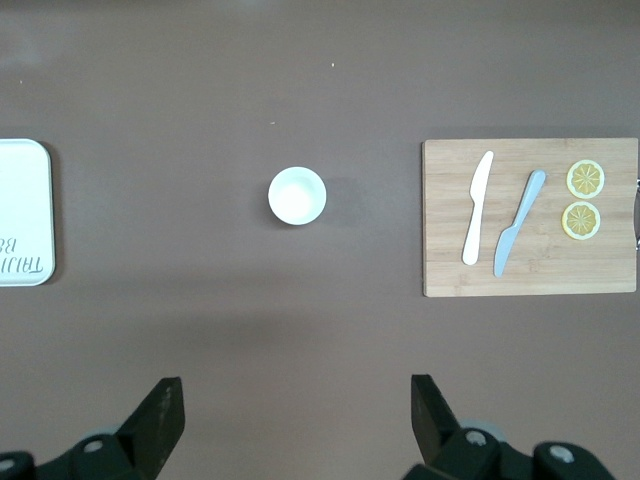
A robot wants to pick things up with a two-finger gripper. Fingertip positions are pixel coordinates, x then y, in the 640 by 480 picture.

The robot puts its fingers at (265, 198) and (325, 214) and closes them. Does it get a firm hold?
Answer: Yes

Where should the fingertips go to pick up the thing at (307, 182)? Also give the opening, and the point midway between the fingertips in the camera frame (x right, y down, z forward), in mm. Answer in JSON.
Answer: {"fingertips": [[272, 213], [326, 183]], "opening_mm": 90, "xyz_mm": [-34, -62, 564]}

